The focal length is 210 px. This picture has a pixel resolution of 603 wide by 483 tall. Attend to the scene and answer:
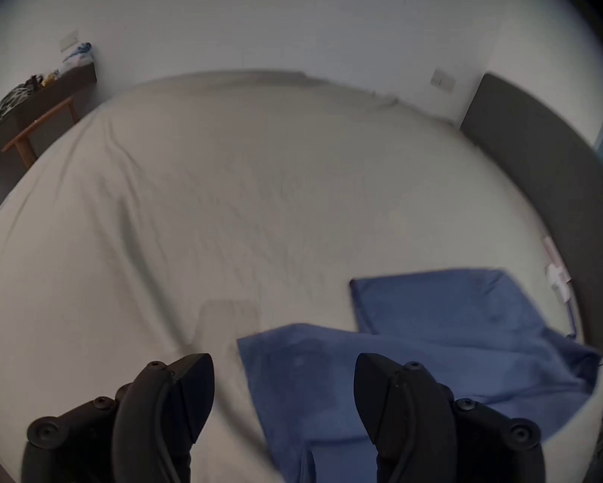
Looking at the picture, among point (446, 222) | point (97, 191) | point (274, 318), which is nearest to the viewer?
point (274, 318)

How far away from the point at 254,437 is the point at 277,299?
0.12 metres

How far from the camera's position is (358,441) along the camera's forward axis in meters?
0.12

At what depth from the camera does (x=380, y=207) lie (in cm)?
30.8

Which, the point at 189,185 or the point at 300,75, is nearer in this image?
the point at 189,185

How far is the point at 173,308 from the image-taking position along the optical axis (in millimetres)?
164

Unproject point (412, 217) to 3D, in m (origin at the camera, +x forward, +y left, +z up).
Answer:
(0.310, -0.174, 0.039)

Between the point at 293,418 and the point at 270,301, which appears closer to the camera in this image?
the point at 293,418

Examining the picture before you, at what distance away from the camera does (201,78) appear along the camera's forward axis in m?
0.70

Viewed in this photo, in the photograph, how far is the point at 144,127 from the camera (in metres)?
0.38

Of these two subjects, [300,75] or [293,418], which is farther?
[300,75]

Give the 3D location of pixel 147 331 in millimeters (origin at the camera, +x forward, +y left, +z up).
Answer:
(145, 136, -78)

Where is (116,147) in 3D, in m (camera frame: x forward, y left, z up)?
(0.317, 0.391, 0.219)

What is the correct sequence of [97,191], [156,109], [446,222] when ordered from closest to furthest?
[97,191] → [446,222] → [156,109]

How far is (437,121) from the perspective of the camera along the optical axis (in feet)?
3.24

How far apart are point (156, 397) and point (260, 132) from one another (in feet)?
1.46

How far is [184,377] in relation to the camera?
0.07 meters

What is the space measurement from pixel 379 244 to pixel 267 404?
215 millimetres

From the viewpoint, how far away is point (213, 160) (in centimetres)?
31.2

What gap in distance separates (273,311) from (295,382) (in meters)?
0.07

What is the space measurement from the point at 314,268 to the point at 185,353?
14.9cm

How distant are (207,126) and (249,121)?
3.70 inches

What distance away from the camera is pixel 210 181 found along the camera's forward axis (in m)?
0.28
